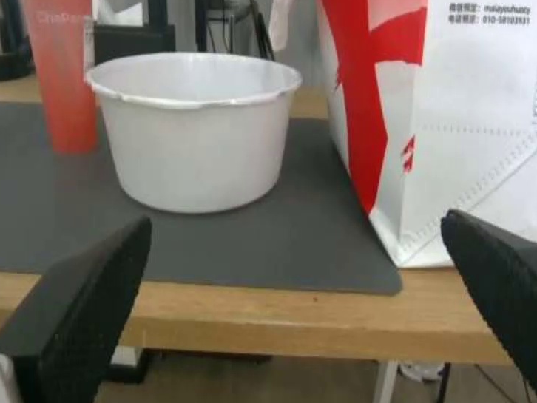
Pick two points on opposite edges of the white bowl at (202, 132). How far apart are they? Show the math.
Real size ≈ 17.9 cm
Edge pixels: (107, 132), (285, 132)
Size in the image = 285 − 107 = 178 px
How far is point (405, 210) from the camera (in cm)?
29.9
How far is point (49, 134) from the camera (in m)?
0.48
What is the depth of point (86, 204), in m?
0.36
